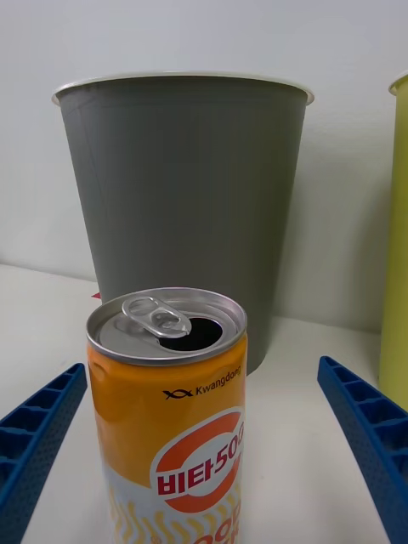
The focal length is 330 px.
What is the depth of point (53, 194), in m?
0.526
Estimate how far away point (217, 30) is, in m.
0.347
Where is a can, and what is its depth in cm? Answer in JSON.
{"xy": [169, 389], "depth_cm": 8.8}
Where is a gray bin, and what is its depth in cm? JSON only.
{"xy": [197, 180], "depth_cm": 21.9}
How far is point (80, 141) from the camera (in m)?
0.231
